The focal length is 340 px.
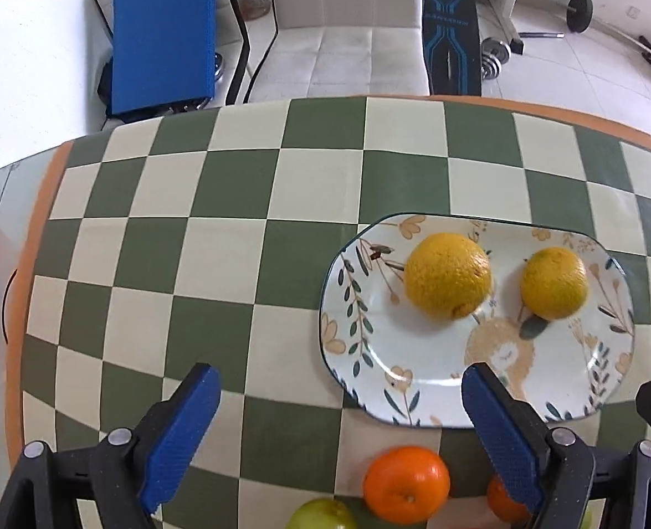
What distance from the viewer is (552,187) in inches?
10.88

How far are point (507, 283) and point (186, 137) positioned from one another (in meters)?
0.352

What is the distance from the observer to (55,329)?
295 mm

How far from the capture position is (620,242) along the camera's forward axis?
252mm

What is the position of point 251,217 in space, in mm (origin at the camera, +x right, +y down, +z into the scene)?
(-66, -42, 299)

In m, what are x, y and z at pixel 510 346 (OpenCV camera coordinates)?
(0.147, 0.065, 0.237)

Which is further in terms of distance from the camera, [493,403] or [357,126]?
[357,126]

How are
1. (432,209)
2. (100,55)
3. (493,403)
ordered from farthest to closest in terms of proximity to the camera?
(100,55), (432,209), (493,403)

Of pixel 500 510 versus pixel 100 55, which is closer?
pixel 500 510

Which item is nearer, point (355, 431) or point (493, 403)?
point (493, 403)

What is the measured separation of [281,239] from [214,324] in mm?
93

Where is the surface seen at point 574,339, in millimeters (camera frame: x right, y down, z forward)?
(213, 64, 230)

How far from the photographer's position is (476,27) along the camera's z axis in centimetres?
106.3

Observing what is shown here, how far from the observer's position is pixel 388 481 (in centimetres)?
19.0

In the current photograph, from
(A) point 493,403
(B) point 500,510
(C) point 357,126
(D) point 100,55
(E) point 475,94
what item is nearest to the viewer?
(A) point 493,403

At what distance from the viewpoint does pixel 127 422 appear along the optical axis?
0.260 metres

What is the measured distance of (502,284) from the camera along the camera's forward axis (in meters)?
0.251

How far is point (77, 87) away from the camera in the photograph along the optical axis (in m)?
0.657

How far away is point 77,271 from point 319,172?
29.0 centimetres

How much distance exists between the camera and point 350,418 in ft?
0.802

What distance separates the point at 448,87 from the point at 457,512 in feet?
4.129

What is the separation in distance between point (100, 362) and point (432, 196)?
1.179 feet

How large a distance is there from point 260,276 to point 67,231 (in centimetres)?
26.9
